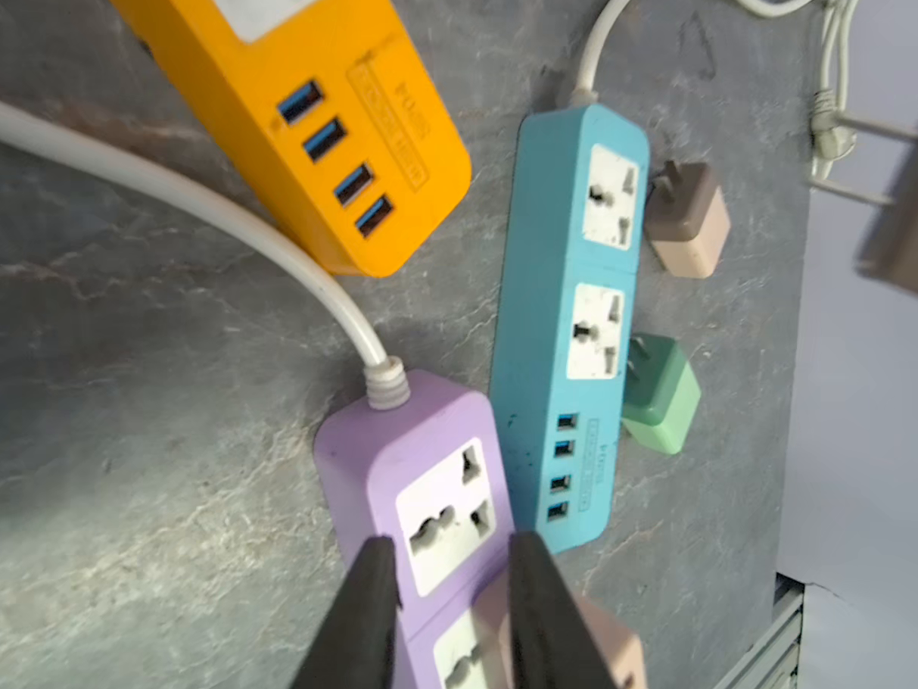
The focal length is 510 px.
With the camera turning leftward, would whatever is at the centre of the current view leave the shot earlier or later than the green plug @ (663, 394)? later
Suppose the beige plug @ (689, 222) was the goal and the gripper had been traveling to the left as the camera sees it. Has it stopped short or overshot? overshot
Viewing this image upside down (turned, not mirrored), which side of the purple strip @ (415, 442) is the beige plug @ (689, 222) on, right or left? left
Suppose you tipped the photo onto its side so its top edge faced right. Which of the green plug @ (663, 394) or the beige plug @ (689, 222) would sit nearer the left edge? the green plug
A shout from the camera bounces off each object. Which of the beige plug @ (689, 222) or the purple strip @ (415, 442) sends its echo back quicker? the purple strip
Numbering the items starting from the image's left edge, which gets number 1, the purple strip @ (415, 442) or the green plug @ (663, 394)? the purple strip
